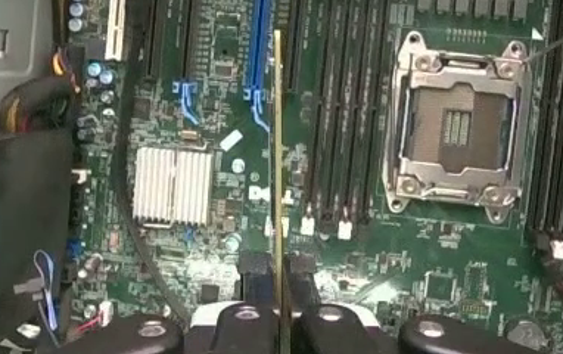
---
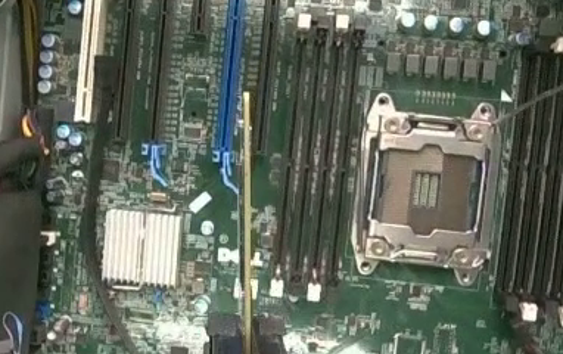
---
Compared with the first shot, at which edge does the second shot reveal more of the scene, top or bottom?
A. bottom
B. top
B.
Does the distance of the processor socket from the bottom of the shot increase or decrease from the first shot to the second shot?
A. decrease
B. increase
A.
